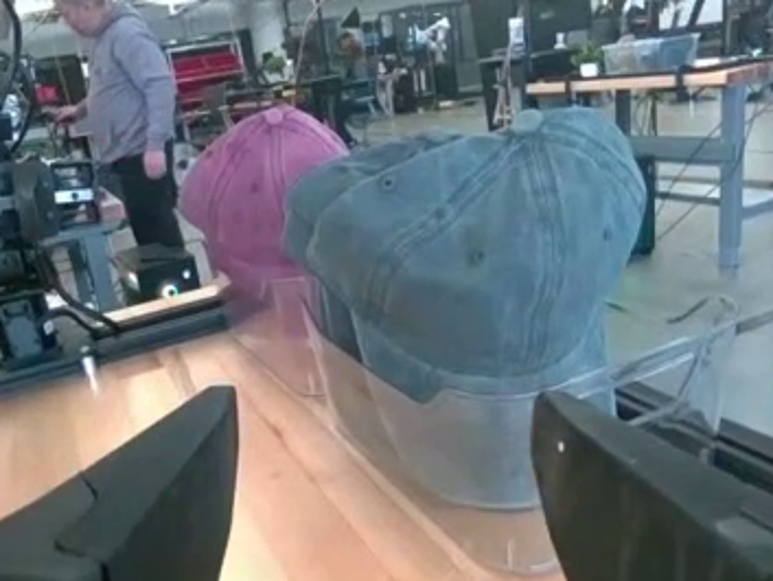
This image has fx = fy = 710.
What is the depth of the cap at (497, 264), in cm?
36.5
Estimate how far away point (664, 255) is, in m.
3.408
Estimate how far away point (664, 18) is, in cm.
351.8
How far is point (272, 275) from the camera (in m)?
0.679
